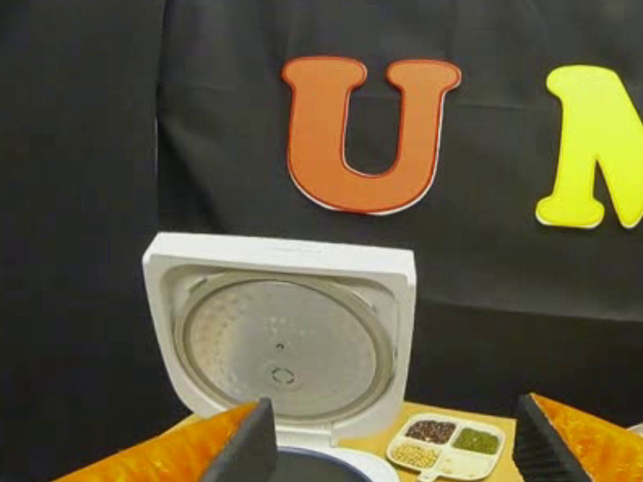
(1) Looking at this photo, what's the depth of point (72,331)? Tell me briefly.
Solution: Point (72,331) appears at a camera distance of 890 mm.
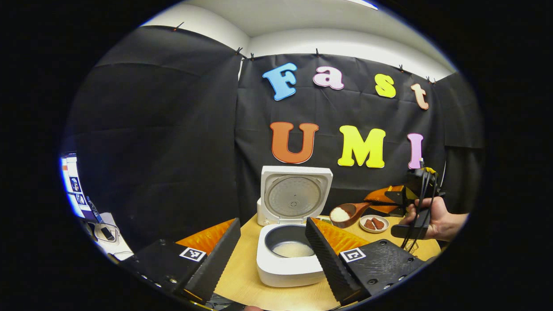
(2) Looking at this photo, what's the depth of the rice cooker at (291,245)? Tell me briefly.
Solution: The rice cooker at (291,245) appears at a camera distance of 445 mm.
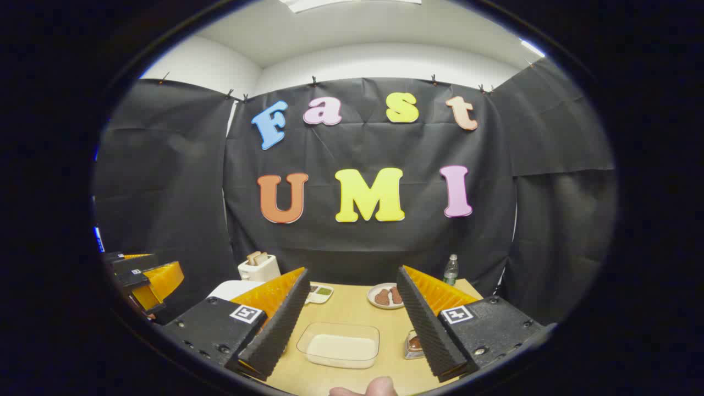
(3) Looking at this photo, what's the depth of the green bottle at (450,269)? Tell me briefly.
Solution: The green bottle at (450,269) appears at a camera distance of 608 mm.
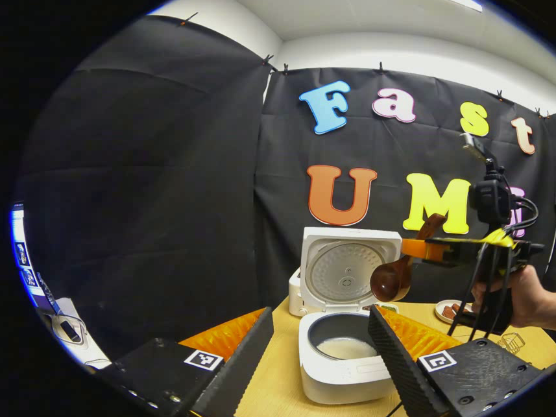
(4) Looking at this photo, what's the depth of the white rice cooker at (343,373)? Tell me briefly.
Solution: The white rice cooker at (343,373) appears at a camera distance of 210 mm.
